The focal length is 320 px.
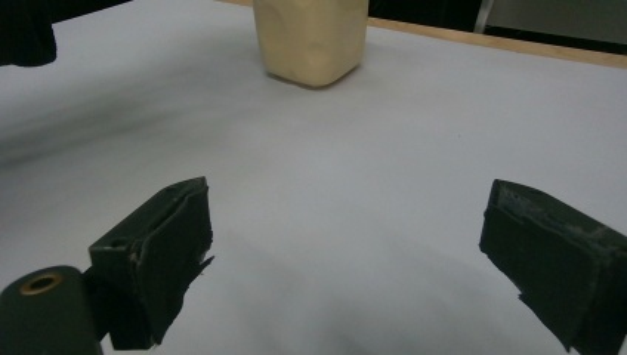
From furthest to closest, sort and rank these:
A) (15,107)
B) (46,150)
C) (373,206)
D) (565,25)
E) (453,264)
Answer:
(565,25)
(15,107)
(46,150)
(373,206)
(453,264)

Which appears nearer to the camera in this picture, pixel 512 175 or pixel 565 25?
pixel 512 175

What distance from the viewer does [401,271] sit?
0.157m

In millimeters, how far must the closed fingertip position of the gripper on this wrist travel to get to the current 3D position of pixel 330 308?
63

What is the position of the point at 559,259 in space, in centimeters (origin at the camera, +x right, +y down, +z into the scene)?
(5.2, 1.7, 6.7)

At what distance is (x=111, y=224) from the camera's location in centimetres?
18.6

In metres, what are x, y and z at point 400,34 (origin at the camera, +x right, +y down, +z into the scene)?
(0.106, -0.173, 0.389)

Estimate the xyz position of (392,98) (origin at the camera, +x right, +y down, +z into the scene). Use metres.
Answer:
(0.069, -0.068, 0.278)

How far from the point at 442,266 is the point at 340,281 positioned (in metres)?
0.051

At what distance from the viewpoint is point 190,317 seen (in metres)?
0.145

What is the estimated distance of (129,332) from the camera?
0.209 ft

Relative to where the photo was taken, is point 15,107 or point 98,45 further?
point 98,45

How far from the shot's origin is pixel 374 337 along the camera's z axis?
0.444 ft

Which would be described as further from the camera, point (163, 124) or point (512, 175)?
point (163, 124)

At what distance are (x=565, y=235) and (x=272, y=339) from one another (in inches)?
4.52

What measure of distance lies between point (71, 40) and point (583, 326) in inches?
22.07

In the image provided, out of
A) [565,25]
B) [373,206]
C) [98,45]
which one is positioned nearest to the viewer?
[373,206]

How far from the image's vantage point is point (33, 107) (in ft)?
0.966

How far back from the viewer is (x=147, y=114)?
0.276 metres

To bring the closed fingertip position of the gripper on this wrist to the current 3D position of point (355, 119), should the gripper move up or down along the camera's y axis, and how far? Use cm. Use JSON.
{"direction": "up", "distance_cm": 5.3}

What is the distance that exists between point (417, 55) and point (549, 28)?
1.438m

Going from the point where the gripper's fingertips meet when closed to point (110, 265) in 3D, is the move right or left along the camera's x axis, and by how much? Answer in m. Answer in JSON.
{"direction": "left", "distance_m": 0.047}

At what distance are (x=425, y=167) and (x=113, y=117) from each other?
25.8 centimetres

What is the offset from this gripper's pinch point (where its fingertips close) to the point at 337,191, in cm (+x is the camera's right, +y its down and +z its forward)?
(0.7, 0.2, 8.7)

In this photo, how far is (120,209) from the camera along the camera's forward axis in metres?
0.196

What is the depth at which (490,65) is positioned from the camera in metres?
0.317

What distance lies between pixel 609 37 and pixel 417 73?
1500 mm
